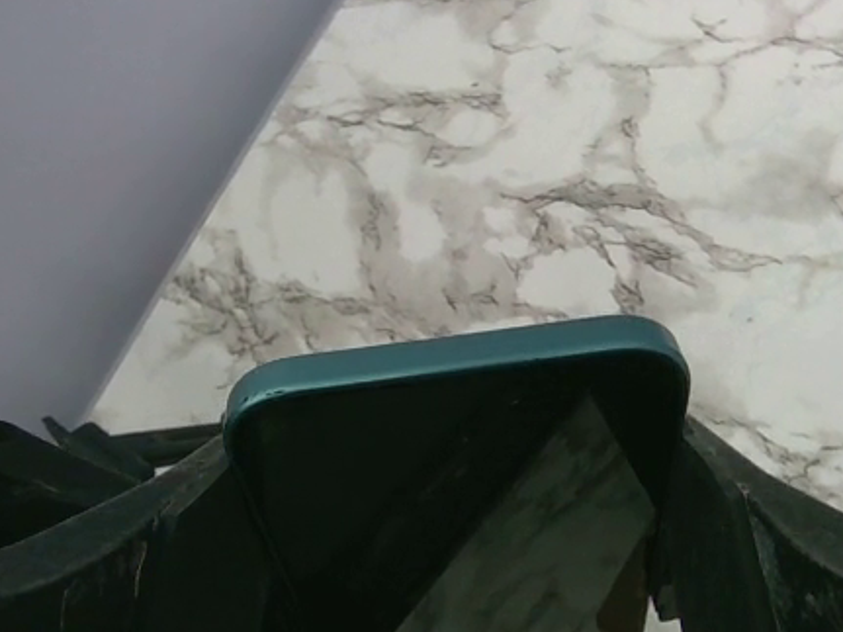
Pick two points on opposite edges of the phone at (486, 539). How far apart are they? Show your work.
Physical size ≈ 6.6 cm
Opposite edges: (277, 567), (653, 517)
Apparent size = sqrt((653 - 277)^2 + (567 - 517)^2) = 379 px
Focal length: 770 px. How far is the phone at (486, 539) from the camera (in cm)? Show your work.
Distance = focal length * physical size / apparent size = 770 * 6.6 / 379 = 13.4 cm
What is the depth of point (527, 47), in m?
0.470
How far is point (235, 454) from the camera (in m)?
0.111
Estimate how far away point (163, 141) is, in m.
0.528
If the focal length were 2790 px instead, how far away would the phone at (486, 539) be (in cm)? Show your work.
Distance = focal length * physical size / apparent size = 2790 * 6.6 / 379 = 48.6 cm
